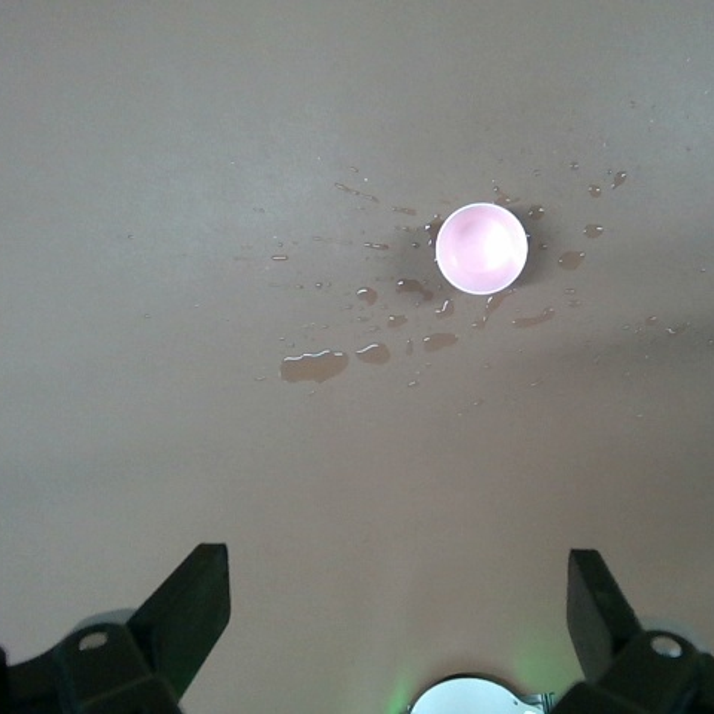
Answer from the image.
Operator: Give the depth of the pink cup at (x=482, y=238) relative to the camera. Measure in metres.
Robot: 0.502
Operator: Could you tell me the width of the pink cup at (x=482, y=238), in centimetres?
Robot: 7.7
